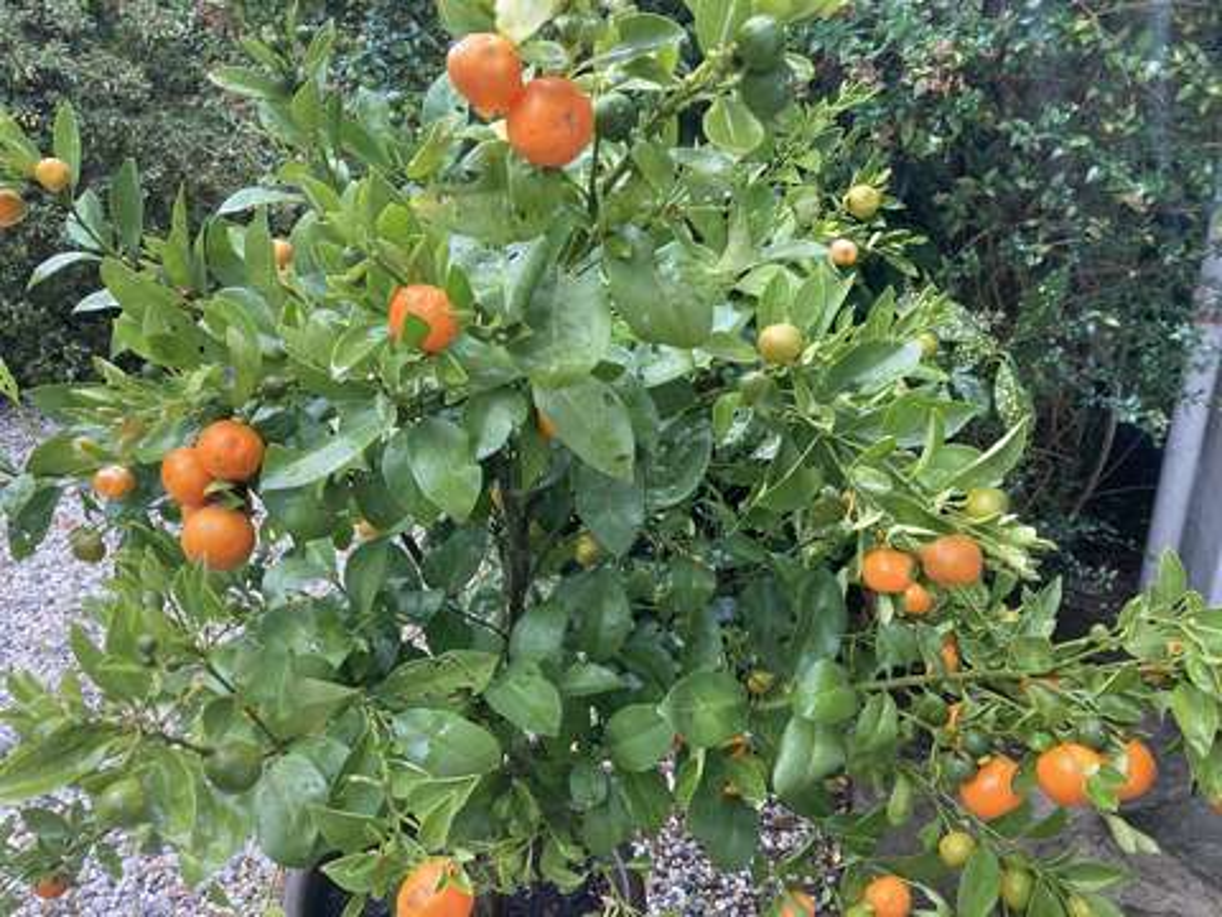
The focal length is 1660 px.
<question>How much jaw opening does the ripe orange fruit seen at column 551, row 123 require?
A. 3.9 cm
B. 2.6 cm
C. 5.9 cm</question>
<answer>A</answer>
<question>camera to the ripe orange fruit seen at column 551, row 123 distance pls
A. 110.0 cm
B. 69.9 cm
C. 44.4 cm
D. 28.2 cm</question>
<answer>B</answer>
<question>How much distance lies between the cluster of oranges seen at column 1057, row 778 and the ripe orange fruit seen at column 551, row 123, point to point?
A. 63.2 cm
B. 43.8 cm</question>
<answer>B</answer>
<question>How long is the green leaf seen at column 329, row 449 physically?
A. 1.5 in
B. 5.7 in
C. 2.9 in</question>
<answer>C</answer>
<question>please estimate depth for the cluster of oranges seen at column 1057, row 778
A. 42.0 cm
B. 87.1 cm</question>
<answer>B</answer>
